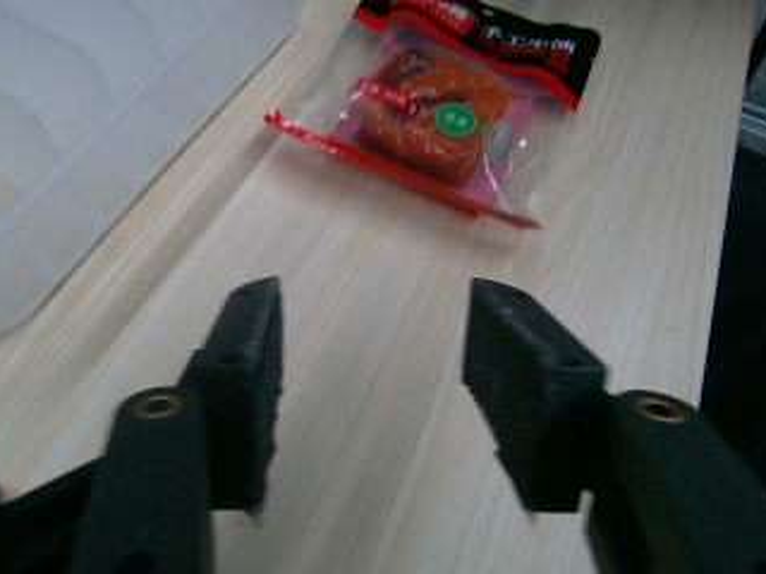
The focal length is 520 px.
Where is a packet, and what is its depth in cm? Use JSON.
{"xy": [441, 104], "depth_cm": 21.0}
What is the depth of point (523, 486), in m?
0.079
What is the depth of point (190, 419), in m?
0.066
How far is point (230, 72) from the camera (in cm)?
21.6
